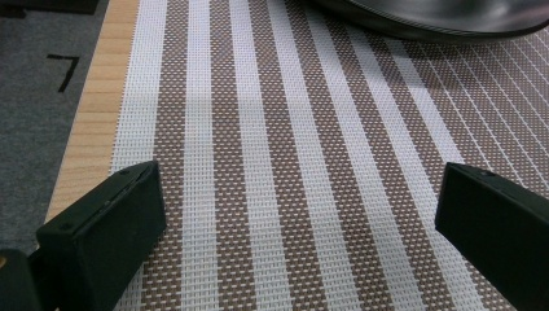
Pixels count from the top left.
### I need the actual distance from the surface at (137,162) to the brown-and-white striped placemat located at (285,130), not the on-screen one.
0.060 m

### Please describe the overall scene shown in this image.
The image shows a brown-and-white striped woven placemat lying on a light wooden surface, with part of a dark, glossy, rounded object resting near the top edge. Two black gripper fingers appear at the lower left and right. A grey floor-like surface is visible along the left side.

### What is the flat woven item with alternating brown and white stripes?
The flat striped item is a woven placemat.

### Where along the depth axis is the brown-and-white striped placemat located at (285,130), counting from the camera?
0.123 m

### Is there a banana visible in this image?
No, there is no banana visible in the image.

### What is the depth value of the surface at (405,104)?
0.143 m

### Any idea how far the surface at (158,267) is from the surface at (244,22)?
0.130 m

